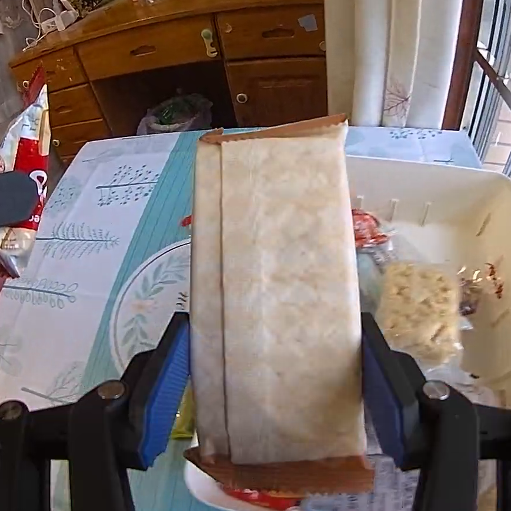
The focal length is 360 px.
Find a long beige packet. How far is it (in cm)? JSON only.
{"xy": [277, 292], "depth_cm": 10.9}
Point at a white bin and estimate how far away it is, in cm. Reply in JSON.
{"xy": [501, 198], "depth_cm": 31.9}
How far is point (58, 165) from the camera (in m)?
1.436
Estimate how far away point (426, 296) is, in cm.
24.5
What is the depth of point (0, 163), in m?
0.102
